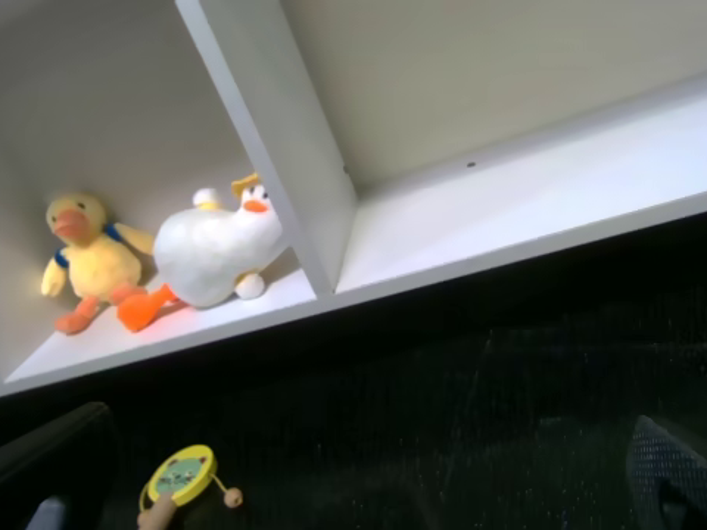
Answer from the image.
Prompt: From the jaws, how far left or right is the rattle near (183, 476) (cm)? Roughly is fine.
Response: Left by 12 cm

Prompt: distance from fingertips to the white plush duck near (217, 245) (cm)? Roughly is fine.
Response: 27 cm

Prompt: how much to nudge the hand left or right for the yellow plush duck near (99, 259)
(in cm) Roughly is fine.
Response: Left by 24 cm

Prompt: How far must you still advance to be level with the rattle near (183, 476) (cm)? Roughly is fine.
Response: 16 cm

